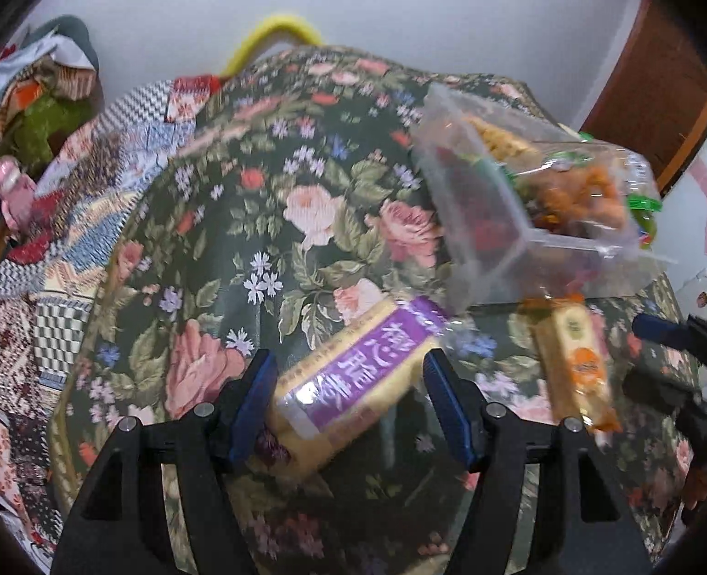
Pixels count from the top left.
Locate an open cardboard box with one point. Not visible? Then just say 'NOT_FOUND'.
NOT_FOUND
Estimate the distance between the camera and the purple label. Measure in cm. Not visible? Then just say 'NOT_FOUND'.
12 cm, roughly.
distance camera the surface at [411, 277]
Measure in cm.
Roughly 17 cm from the viewpoint.
